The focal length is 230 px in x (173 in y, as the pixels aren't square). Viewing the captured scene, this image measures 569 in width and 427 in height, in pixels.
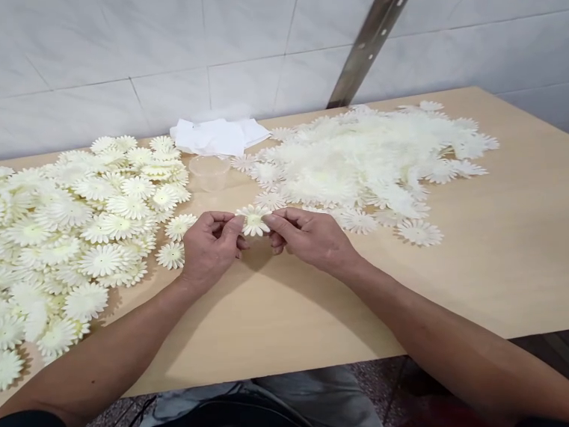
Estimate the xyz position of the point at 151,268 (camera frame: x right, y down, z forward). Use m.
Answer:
(-0.198, 0.114, 0.313)

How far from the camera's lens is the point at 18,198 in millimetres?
213

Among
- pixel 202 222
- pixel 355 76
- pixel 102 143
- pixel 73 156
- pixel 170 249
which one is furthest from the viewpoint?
pixel 355 76

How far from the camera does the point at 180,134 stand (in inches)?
18.57

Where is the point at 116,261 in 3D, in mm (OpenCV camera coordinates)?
(-229, 90, 270)

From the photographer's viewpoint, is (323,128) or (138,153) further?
(323,128)

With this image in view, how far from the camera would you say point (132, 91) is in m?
0.397

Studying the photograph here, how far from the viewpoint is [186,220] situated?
1.194 ft

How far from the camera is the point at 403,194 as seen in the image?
0.474m

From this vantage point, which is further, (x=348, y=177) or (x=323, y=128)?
(x=323, y=128)

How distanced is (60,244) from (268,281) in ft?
0.996

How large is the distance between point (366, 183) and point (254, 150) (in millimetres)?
232

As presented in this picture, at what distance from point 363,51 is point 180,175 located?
47.3 centimetres

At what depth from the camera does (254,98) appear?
1.769ft

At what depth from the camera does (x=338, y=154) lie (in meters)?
0.434

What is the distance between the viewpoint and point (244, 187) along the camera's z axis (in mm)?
444

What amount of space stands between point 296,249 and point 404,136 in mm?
328

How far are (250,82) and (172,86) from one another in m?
0.164

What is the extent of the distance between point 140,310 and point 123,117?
1.669ft

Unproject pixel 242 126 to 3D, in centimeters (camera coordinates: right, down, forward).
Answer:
(-9.5, -26.4, 54.1)

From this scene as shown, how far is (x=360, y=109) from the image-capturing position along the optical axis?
2.028ft

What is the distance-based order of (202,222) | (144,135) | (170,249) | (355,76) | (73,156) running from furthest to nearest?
(355,76) > (144,135) > (73,156) > (170,249) > (202,222)

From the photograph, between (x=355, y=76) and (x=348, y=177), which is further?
(x=355, y=76)
